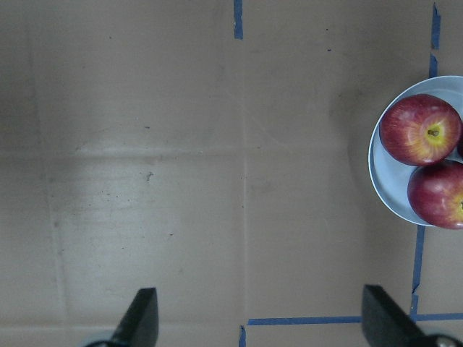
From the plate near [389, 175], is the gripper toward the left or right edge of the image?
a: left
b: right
a: left
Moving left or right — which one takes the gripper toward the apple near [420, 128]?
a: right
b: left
a: right
